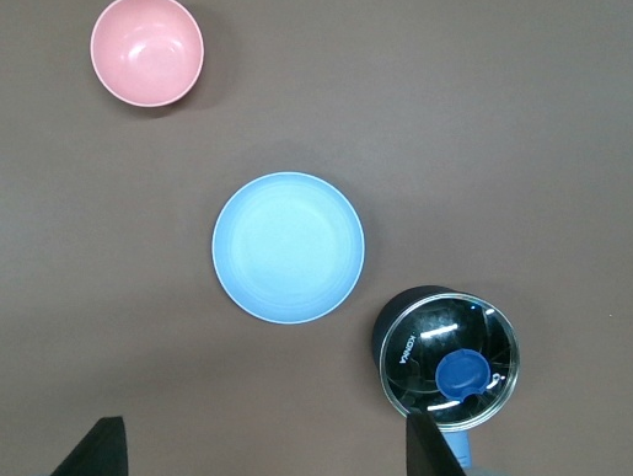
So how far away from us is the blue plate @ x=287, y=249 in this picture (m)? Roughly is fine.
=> The blue plate @ x=287, y=249 sits about 0.64 meters away.
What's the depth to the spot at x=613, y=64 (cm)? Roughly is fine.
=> 65 centimeters from the camera.
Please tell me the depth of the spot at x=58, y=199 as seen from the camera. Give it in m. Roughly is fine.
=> Looks like 0.62 meters.
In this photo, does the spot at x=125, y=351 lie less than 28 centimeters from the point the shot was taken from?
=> No
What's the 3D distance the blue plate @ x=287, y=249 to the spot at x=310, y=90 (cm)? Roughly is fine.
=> It's about 21 centimeters.
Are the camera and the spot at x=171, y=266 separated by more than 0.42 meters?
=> Yes
